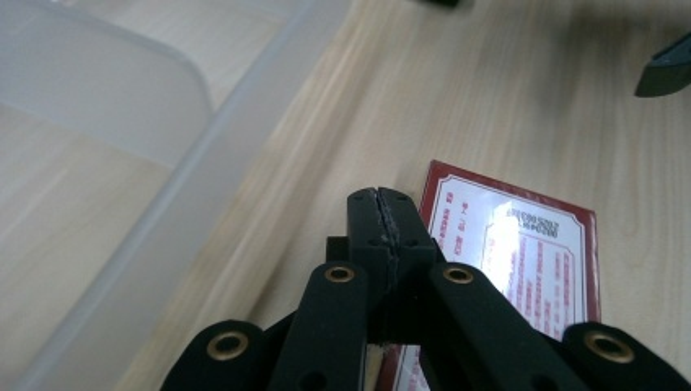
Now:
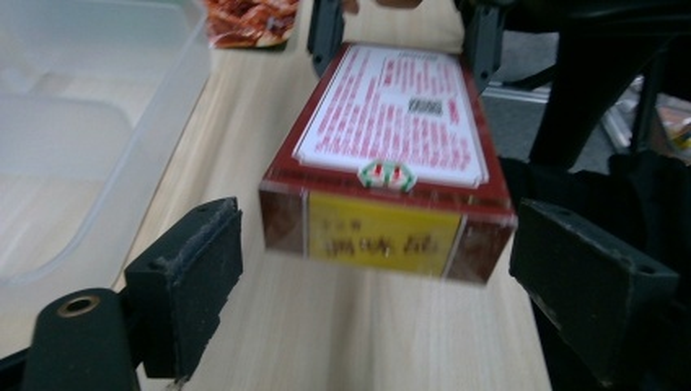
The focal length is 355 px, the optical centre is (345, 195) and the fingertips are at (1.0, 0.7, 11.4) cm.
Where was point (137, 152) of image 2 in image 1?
[215, 151]
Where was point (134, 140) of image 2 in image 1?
[213, 134]
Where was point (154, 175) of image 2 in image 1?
[232, 185]
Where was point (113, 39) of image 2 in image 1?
out of view
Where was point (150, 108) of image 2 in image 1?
[250, 76]
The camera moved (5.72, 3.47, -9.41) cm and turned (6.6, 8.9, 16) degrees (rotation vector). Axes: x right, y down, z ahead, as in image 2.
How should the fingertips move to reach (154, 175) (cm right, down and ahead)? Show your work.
Same point in image 1: (232, 185)
Lens distortion: small
Without the rotation = (232, 185) rotated by (-6.6, -8.9, -16) degrees = (175, 268)
Disparity in y = 268 - 175 = 93 px
Pixels from centre = 268 - 195 = 73 px
Depth = (focal length * move down - pixels from centre * move ahead) / disparity = (355 * 3.47 - 73 * (-9.41)) / 93 = (1231.85 - (-686.93)) / 93 = 1918.78 / 93 = 20.6 cm
Right of the camera = (x - centre x) * depth / focal length = (154 - 345) * 20.6 / 355 = -11.1 cm
Down from the camera = (y - centre y) * depth / focal length = (175 - 195) * 20.6 / 355 = -1.2 cm
Offset = (right, down, depth) - fingertips = (-11.1, -1.2, 20.6) - (1.0, 0.7, 11.4) = (-12.1, -1.9, 9.2) cm
If I closed now, would that point be between the fingertips? no
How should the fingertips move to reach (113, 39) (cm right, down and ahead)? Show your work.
Same point in image 1: out of view, so can't triangulate
Estimated depth ≈ 25.0 cm
Right of the camera ≈ -16.6 cm
Down from the camera ≈ -11.1 cm
Offset = (right, down, depth) - fingertips = (-16.6, -11.1, 25.0) - (1.0, 0.7, 11.4) = (-17.6, -11.8, 13.6) cm
If I closed now, would that point be between the fingertips? no
